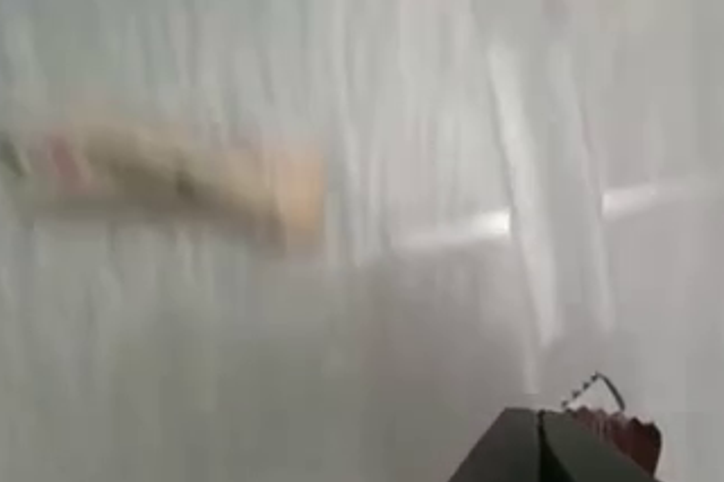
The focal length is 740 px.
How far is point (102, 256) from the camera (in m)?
0.177
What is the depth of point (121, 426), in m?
0.178
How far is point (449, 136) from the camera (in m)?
0.184
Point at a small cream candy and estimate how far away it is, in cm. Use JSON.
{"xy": [93, 166], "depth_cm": 16.5}
